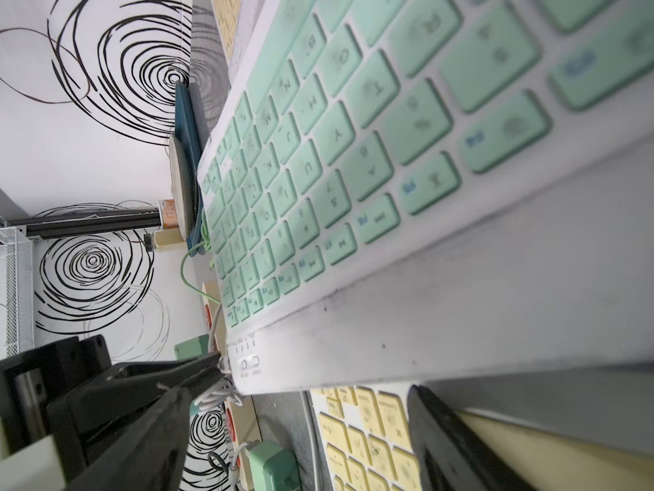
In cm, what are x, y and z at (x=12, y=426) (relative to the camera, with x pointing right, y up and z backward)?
(-15.1, -8.1, -11.6)

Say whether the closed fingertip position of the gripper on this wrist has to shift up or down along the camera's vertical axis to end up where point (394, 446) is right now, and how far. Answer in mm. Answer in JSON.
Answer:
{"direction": "down", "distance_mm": 30}

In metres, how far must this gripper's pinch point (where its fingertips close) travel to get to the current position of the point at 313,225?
0.058

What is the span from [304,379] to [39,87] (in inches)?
23.79

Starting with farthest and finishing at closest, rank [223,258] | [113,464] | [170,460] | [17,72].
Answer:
[17,72] → [223,258] → [170,460] → [113,464]

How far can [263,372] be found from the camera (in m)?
0.132

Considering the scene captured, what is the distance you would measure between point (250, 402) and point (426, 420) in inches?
12.21

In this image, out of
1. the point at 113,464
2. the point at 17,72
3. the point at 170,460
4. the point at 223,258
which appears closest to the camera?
the point at 113,464

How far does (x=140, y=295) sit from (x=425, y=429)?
81.4 centimetres

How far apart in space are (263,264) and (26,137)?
649 millimetres

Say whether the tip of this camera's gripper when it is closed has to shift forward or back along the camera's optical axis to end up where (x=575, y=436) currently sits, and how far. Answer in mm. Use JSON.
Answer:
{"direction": "back", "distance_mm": 27}

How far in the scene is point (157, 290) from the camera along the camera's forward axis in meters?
0.719

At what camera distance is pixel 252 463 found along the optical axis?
24.8cm

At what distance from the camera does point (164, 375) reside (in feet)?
0.500

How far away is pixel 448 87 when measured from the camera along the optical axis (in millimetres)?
65

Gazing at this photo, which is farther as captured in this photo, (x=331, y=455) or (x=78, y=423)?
(x=331, y=455)

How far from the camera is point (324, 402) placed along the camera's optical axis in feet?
0.550

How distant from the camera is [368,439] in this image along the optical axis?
13.5 cm

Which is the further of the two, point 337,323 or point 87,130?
point 87,130

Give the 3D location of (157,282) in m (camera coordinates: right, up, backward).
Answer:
(-0.479, -0.097, -0.726)

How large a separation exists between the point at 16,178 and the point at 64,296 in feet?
0.893

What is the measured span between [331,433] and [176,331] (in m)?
0.691

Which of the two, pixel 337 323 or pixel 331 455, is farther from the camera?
pixel 331 455

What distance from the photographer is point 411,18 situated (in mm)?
70

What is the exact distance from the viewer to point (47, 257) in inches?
24.69

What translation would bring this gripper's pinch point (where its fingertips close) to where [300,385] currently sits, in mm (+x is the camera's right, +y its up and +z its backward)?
(-2, -3, -18)

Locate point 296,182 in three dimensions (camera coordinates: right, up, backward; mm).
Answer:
(-13, 23, -107)
